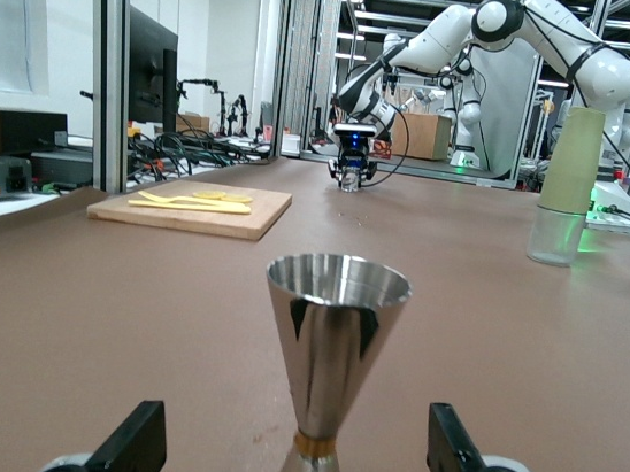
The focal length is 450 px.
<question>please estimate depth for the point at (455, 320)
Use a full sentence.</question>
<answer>From the lens, the point at (455, 320) is about 41.8 centimetres away.</answer>
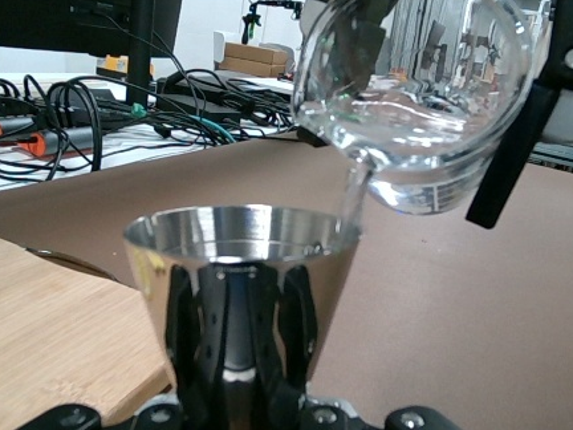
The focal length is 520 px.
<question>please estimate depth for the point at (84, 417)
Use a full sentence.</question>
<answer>From the lens, the point at (84, 417) is about 10.9 centimetres away.</answer>
